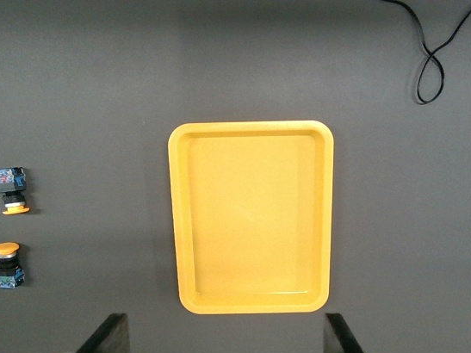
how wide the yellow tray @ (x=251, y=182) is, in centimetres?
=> about 26.3 centimetres
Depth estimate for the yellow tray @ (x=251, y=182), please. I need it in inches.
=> about 22.6 inches
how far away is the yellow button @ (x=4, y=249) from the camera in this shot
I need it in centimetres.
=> about 58.7 centimetres
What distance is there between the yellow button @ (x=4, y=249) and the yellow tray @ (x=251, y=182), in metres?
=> about 0.454 metres
